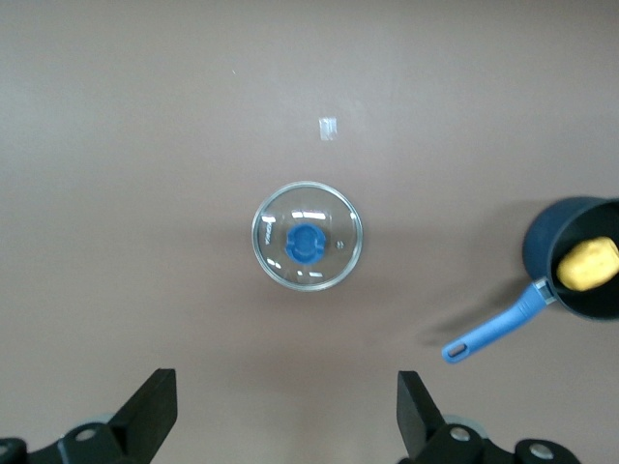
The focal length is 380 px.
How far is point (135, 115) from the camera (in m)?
0.562
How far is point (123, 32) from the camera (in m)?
0.539
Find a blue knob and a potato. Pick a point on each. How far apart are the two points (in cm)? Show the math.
Blue knob: at (306, 237), depth ≈ 53.3 cm
Potato: at (592, 263), depth ≈ 52.3 cm
Offset across the image ≈ 40.5 cm
Depth offset = 53.3 - 52.3 = 1.0 cm
Straight-line distance = √(offset across the image² + depth offset²) = √(40.5² + 1.0²) = 40.5 cm
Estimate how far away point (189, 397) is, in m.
0.655
